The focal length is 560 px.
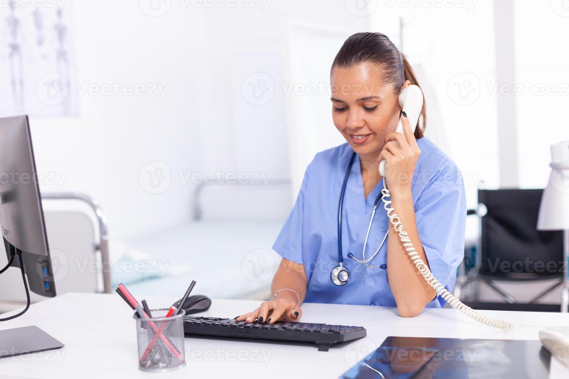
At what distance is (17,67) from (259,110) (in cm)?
197

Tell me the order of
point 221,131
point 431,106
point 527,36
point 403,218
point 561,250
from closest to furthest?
point 403,218, point 431,106, point 561,250, point 527,36, point 221,131

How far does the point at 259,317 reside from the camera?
3.82 feet

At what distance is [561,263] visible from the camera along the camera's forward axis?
118 inches

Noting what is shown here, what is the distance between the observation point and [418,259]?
4.19 ft

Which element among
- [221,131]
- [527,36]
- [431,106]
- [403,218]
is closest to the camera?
[403,218]

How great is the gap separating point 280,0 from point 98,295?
11.1ft

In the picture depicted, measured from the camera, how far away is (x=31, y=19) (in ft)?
10.2

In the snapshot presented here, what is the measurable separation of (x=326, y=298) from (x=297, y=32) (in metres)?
1.52

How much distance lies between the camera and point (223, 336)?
114 cm

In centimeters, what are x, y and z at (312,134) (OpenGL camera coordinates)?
(14, 28, -280)

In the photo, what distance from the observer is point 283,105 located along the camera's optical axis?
4.53 m

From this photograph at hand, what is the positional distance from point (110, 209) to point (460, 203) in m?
2.86

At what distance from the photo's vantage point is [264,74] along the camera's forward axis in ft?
14.6

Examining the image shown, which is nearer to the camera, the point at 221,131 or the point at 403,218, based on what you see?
the point at 403,218

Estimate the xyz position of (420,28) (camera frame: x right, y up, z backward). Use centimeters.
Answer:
(96, 113, -391)

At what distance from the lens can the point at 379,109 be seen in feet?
4.61

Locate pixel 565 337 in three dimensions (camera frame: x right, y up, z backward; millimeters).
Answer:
(475, -250, -940)

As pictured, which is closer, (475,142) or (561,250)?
(561,250)

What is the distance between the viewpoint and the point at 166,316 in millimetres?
1019

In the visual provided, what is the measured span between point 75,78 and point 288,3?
1833 mm

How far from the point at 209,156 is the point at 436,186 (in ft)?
11.7

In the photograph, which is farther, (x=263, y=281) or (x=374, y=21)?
(x=374, y=21)
